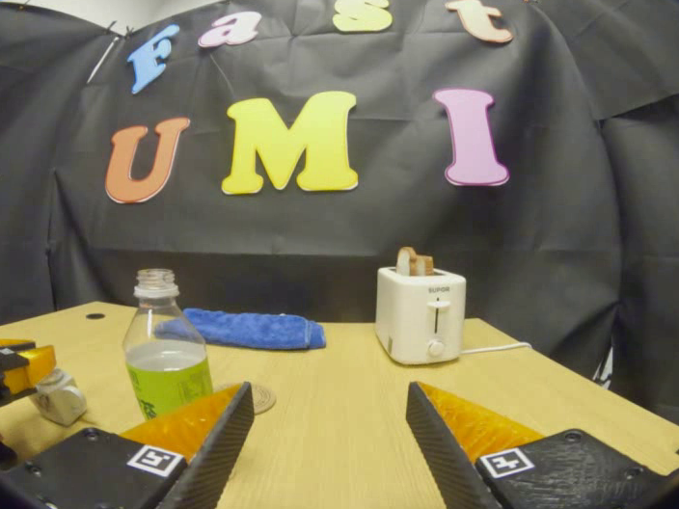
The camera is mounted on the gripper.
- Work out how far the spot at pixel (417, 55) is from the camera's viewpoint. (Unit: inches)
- 28.3 in
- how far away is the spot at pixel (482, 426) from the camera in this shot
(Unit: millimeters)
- 91 mm
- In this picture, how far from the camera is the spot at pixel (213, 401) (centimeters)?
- 11.7 cm
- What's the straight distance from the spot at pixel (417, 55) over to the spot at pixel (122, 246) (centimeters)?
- 112.6 cm
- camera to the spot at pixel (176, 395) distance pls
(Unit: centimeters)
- 15.3 cm
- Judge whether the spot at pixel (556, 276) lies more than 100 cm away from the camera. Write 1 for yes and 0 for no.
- 0
